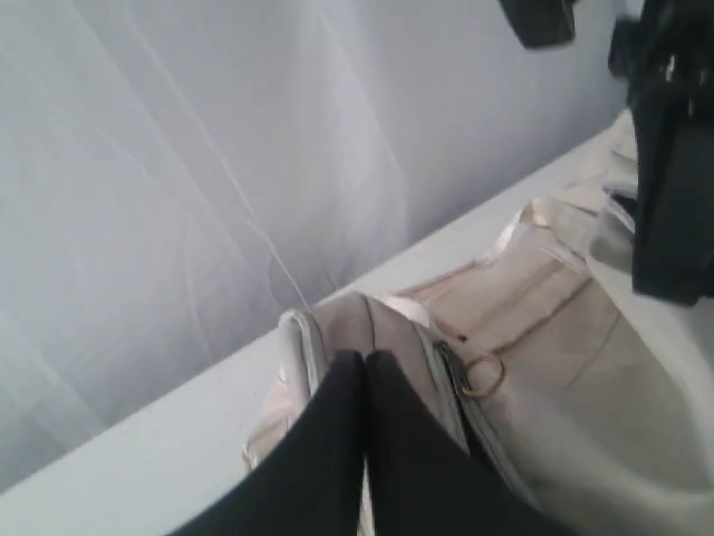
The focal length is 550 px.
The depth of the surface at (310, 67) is 68.1cm.
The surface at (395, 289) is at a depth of 70.4cm.
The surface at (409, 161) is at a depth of 79.3cm.
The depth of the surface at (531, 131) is 86.0cm.
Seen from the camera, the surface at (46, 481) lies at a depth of 64.8cm.
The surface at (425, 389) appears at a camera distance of 33.6cm.
